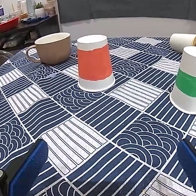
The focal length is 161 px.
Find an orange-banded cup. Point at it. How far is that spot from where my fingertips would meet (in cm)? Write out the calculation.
Where the fingertips would meet: pixel (111, 137), depth: about 13.1 cm
Orange-banded cup: pixel (95, 66), depth: about 27.4 cm
Forward = object depth - fingertip depth = 27.4 - 13.1 = 14.3 cm
Right of the fingertips: about -2.7 cm
Down from the fingertips: about -8.4 cm
Distance = sqrt(forward^2 + right^2 + down^2) = sqrt(14.3^2 + (-2.7)^2 + (-8.4)^2) = 16.8 cm
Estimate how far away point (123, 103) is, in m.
0.26
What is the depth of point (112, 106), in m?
0.26
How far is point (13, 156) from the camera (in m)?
0.18
